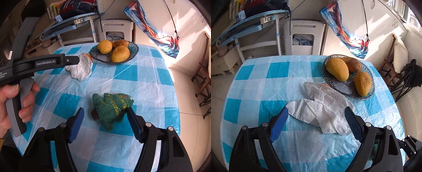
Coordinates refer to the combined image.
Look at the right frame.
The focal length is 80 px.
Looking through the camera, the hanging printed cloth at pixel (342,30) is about 51.6 cm away.
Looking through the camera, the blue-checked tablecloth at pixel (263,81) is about 15.4 cm away.
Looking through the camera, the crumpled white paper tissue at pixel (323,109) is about 12.7 cm away.
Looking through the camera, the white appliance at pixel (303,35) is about 61.4 cm away.
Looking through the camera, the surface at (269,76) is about 16.5 cm away.
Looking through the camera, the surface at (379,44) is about 63.7 cm away.
